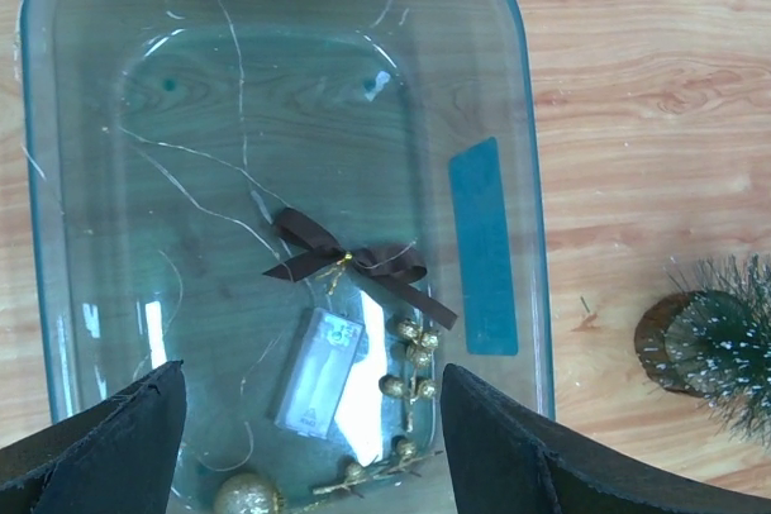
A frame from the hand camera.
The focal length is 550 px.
Estimate how far the gold ball at column 248, row 503 sits to the left or right of the gripper tips.
(A) 3.7 cm left
(B) 3.7 cm right
-> A
Find: distance between gripper tips and the brown ribbon bow.
(A) 32.7 cm
(B) 20.9 cm
-> B
Is the gold ball at column 248, row 503 still farther away than 7 cm along the line the tool tip is pointing?
(A) No
(B) Yes
-> A
